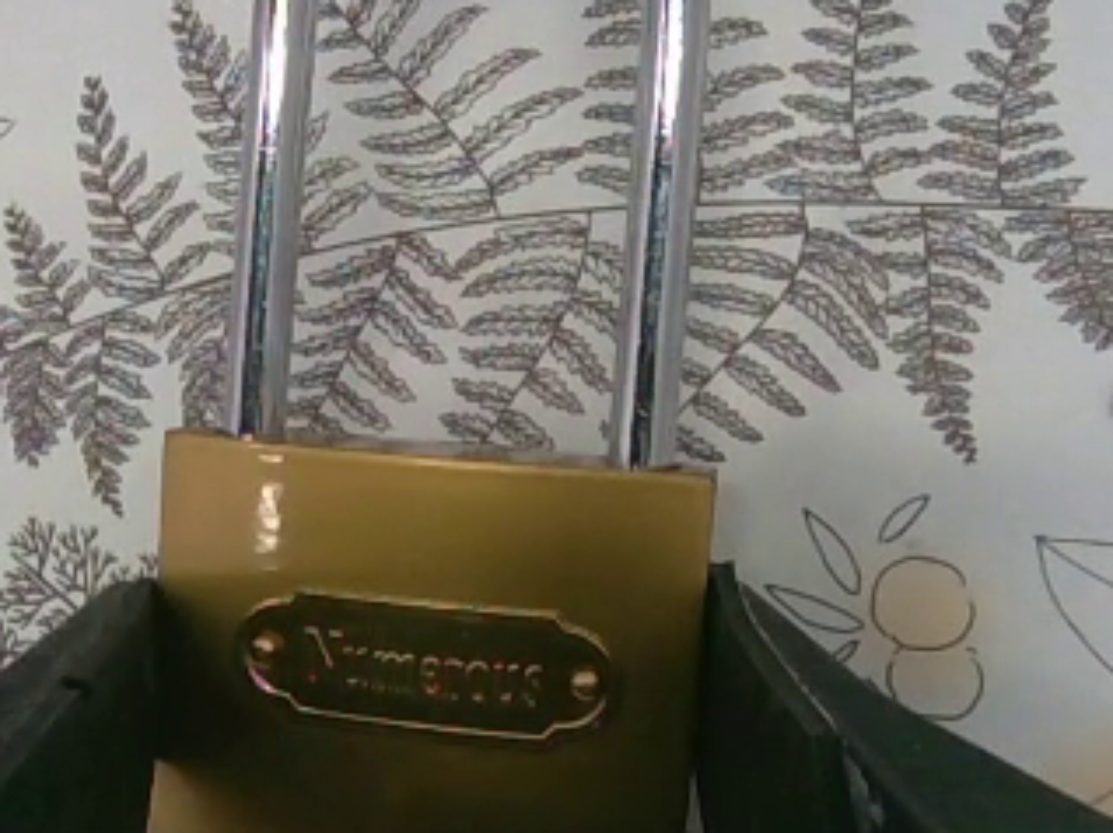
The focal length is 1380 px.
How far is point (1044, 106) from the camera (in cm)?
15.3
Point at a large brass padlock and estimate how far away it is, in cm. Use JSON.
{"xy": [432, 645], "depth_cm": 13.5}
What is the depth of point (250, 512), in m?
0.14
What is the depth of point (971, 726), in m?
0.14
